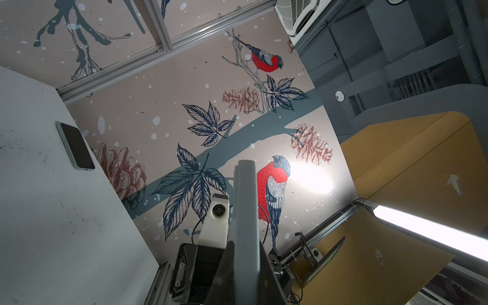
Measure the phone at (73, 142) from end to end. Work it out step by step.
Real span ≈ 15.3 cm
Endpoints: (66, 124), (85, 170)
Span in the image = √((85 − 66)² + (170 − 124)²) = 50 px
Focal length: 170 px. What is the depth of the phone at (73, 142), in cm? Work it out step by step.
Distance from the camera = focal length × real span / span in the image = 170 × 15.3 / 50 = 52.0 cm
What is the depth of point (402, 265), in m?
0.992
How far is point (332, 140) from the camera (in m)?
0.838
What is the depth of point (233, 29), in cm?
77.4
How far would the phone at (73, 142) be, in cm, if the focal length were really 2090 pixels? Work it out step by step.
Distance from the camera = focal length × real span / span in the image = 2090 × 15.3 / 50 = 639.5 cm
